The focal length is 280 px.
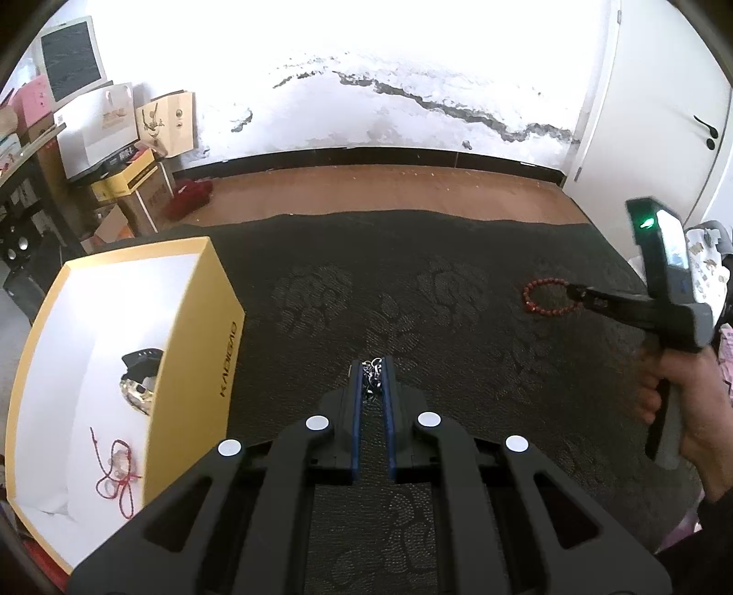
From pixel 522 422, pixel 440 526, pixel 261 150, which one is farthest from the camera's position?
pixel 261 150

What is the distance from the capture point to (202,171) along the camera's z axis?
132.9cm

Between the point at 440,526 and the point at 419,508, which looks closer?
the point at 440,526

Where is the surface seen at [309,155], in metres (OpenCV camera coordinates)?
(-0.314, -0.769, 1.374)

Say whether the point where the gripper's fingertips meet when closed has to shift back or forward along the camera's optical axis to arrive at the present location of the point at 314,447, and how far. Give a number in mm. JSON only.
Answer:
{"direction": "back", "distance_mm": 60}

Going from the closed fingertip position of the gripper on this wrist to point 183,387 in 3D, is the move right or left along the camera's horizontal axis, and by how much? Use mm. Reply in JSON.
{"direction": "left", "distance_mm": 121}

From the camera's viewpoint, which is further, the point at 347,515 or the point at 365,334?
the point at 365,334

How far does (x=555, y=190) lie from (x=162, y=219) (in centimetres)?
234.1

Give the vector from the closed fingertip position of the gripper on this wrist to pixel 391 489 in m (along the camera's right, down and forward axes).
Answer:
(0.020, 0.120, 0.056)

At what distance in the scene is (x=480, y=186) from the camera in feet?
4.512

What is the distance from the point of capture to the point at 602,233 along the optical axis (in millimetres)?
1198

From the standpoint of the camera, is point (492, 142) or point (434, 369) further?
point (492, 142)

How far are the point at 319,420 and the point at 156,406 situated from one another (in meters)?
0.115

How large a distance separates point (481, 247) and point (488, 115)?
53.91 inches

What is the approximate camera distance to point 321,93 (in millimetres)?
1112

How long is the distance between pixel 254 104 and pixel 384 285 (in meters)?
1.380

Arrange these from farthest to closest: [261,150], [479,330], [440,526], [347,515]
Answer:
1. [261,150]
2. [479,330]
3. [347,515]
4. [440,526]

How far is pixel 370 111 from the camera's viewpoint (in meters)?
1.213

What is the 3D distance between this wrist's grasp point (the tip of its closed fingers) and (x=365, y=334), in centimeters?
14.7

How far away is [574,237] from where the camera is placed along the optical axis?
0.404m

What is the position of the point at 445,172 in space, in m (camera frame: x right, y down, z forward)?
(0.448, -0.707, 1.443)

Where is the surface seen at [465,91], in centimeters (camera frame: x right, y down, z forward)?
(51.5, -107.9, 111.8)

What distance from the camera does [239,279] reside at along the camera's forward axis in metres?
0.318

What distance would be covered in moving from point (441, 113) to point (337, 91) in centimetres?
55.5

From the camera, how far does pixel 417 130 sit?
51.45 inches

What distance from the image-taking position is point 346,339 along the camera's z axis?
273mm

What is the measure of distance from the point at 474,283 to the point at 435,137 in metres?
1.354
